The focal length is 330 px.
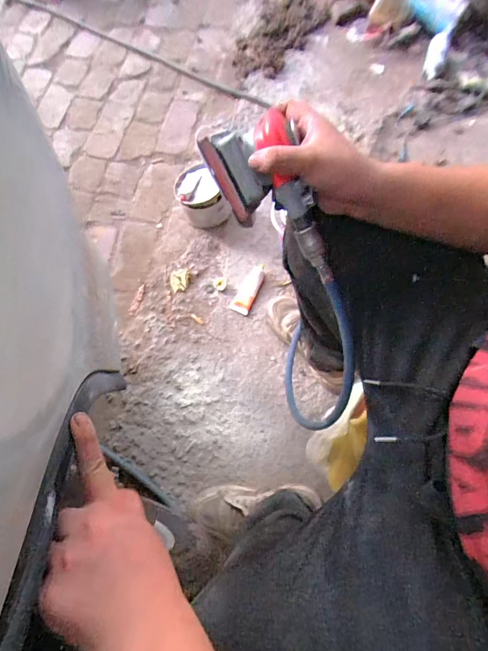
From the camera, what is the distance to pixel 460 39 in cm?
110.6

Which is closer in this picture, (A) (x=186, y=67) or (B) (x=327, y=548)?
(B) (x=327, y=548)

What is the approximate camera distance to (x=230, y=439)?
803mm

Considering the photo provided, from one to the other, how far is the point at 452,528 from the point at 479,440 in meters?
0.100

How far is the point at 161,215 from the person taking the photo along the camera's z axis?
1.033 meters

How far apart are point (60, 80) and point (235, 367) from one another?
4.183 feet

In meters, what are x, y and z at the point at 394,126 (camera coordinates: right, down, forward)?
(0.489, -0.647, 1.083)

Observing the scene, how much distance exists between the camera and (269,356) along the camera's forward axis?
2.857ft

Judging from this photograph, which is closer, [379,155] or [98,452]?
[98,452]

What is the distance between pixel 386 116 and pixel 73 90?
112.8 cm

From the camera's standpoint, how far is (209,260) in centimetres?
97.1

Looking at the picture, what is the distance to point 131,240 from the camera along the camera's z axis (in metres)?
1.023

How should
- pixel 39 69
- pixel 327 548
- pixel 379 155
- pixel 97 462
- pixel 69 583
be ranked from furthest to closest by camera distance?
pixel 39 69 > pixel 379 155 > pixel 327 548 > pixel 97 462 > pixel 69 583

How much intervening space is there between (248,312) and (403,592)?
2.193 ft

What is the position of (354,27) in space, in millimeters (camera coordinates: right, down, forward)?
(381, -1029, 1152)

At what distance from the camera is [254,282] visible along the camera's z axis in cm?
92.6

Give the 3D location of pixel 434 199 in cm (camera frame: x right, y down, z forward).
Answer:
(21.0, -13.9, 36.9)

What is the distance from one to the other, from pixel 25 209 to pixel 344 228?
319 millimetres

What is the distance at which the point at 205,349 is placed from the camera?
88.5 cm

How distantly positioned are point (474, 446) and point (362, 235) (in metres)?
0.247

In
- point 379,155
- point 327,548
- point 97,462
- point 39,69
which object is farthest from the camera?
point 39,69

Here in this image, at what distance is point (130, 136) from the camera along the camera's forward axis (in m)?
1.147

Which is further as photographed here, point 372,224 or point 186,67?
point 186,67
